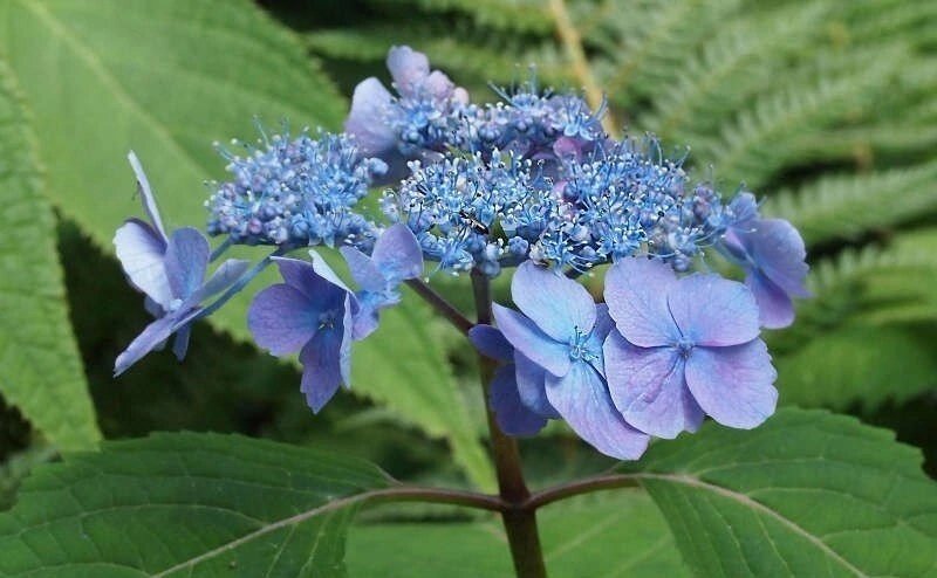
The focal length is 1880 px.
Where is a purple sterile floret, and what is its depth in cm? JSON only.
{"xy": [165, 276], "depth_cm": 35.6}
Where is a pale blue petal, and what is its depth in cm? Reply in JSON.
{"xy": [650, 387], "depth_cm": 34.1}
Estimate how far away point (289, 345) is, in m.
0.342
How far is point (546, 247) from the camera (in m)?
0.347
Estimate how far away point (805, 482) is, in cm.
40.3
